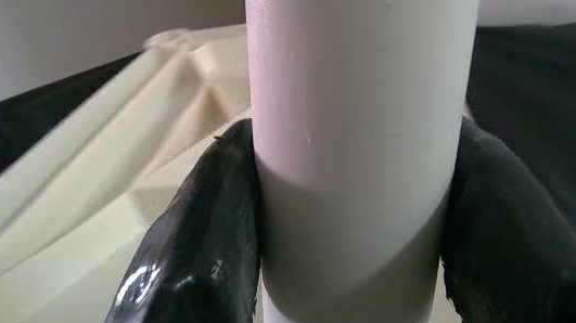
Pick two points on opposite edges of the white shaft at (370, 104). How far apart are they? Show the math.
Real size ~ 3.4 cm
Edge pixels: (253, 104), (462, 104)
Size in the image = 462 - 253 = 209 px
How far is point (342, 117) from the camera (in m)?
0.06
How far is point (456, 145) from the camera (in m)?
0.07
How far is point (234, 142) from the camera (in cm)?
7.8
